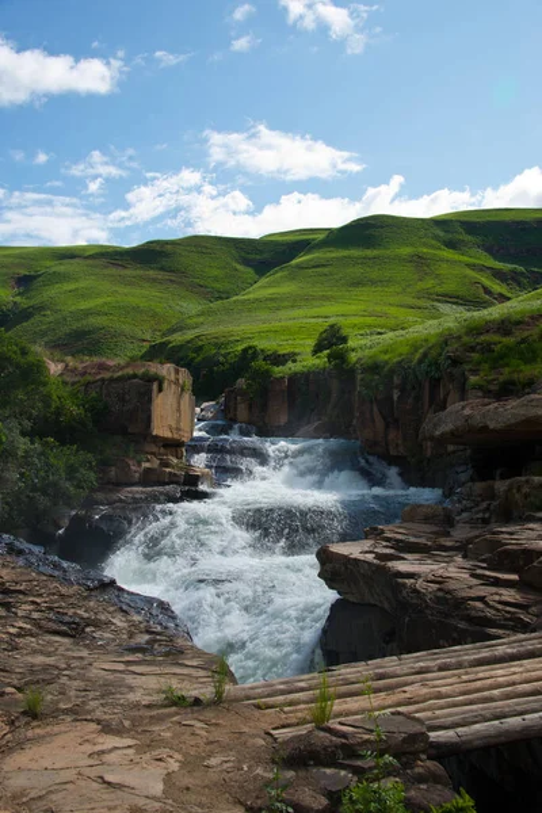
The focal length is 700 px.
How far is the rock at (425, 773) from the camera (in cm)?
457.8
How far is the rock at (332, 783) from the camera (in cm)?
437.1
